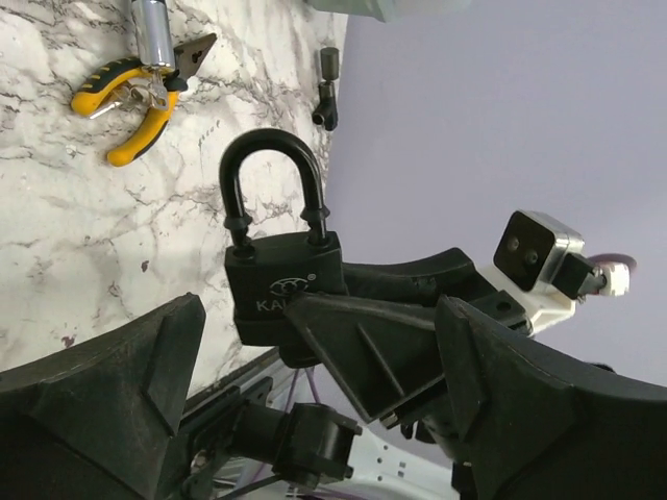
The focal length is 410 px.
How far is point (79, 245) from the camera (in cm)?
26.0
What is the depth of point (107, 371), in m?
0.089
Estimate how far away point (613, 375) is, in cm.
7.9
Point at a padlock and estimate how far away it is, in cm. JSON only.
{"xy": [269, 268], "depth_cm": 17.8}
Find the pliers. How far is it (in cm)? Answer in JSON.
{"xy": [107, 91], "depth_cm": 24.8}
